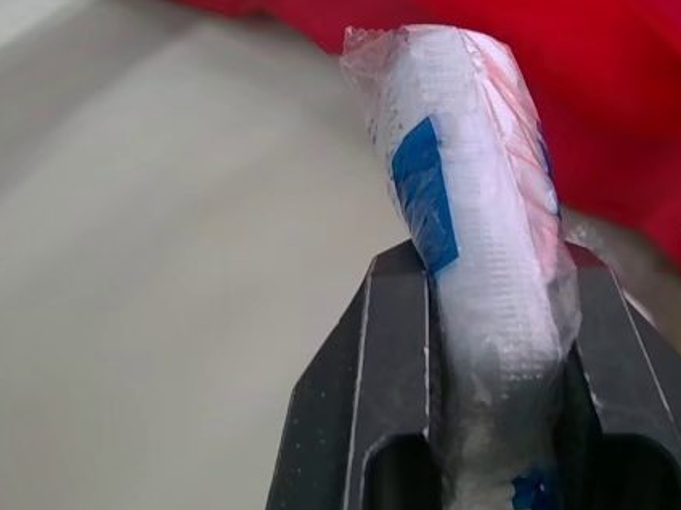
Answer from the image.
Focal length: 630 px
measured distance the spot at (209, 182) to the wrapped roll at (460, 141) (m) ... 0.169
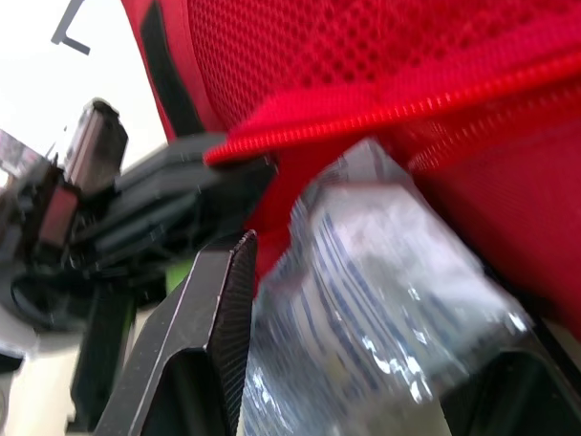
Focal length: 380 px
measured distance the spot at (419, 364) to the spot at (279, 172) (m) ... 0.058
